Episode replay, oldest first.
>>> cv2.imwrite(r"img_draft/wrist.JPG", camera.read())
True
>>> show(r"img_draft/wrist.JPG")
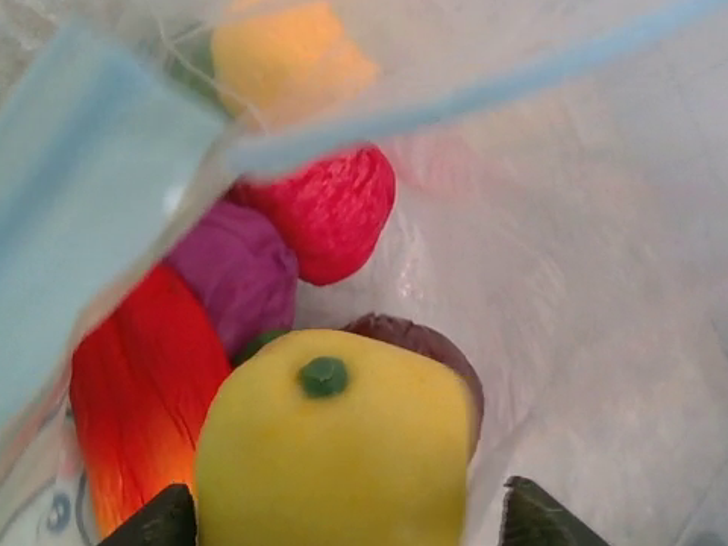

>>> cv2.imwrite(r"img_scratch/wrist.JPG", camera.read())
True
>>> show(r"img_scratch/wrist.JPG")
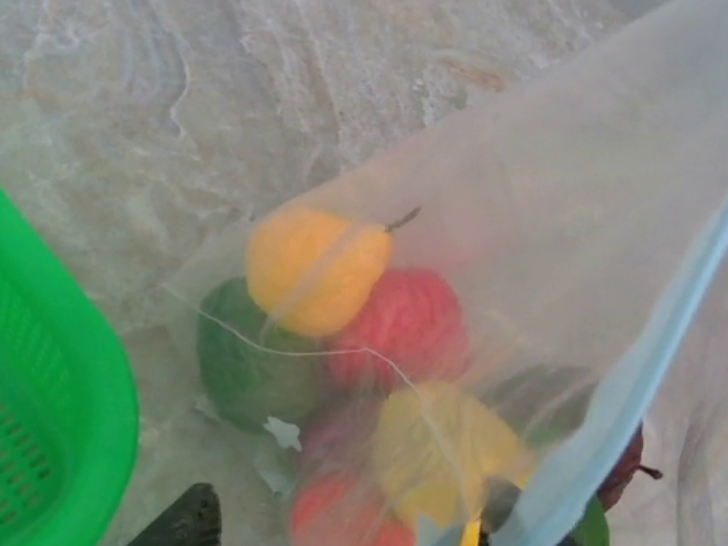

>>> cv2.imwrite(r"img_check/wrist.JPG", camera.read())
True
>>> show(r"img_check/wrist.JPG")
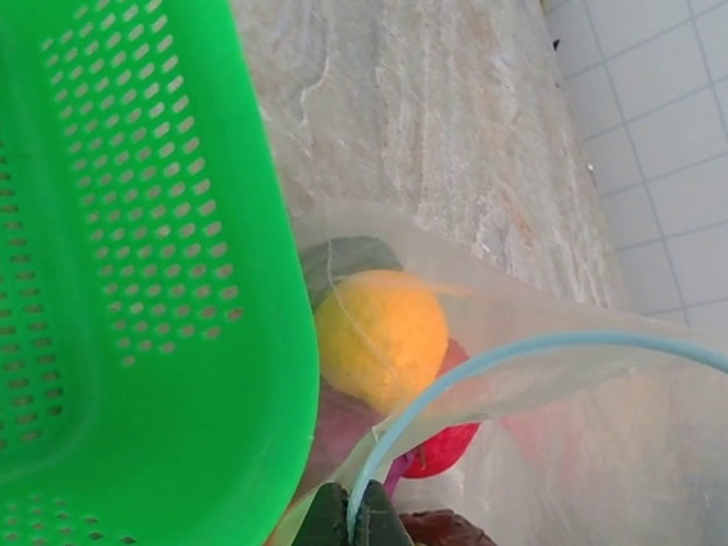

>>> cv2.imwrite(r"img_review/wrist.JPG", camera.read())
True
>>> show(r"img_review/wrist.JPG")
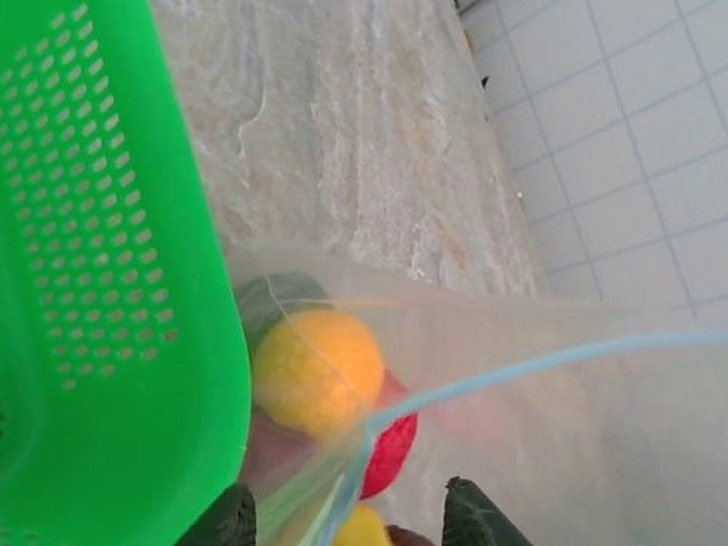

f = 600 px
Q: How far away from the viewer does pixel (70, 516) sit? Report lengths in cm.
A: Approx. 18.1 cm.
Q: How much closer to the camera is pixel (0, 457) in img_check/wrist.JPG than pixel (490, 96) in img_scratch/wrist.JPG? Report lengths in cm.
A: 25.8 cm.
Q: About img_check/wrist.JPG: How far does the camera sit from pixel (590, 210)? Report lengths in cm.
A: Approx. 61.6 cm.
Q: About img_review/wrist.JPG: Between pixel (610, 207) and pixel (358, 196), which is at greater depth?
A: Pixel (610, 207).
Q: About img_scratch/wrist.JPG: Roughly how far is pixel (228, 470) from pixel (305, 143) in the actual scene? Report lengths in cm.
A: Approx. 21.4 cm.
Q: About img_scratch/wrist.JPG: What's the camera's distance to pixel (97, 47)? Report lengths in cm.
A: Approx. 39.3 cm.
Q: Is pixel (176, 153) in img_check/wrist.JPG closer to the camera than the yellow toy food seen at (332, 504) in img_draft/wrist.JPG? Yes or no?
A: No.
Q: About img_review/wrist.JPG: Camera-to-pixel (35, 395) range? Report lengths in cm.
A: Approx. 23.1 cm.
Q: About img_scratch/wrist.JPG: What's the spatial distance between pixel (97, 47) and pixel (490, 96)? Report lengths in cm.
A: Approx. 27.8 cm.
